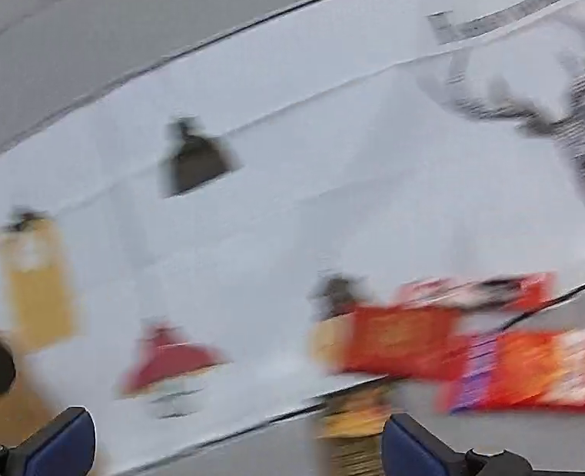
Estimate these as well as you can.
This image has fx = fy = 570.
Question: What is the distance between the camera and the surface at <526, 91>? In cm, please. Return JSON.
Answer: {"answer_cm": 42.6}

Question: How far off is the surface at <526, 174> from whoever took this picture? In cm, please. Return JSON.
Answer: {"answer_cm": 40.2}

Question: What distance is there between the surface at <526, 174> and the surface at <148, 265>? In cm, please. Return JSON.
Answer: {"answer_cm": 29.3}

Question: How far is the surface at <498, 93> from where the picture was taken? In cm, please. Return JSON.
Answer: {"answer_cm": 42.9}

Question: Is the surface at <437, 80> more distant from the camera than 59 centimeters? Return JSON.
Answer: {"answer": false}

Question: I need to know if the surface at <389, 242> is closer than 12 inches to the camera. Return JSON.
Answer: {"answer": false}

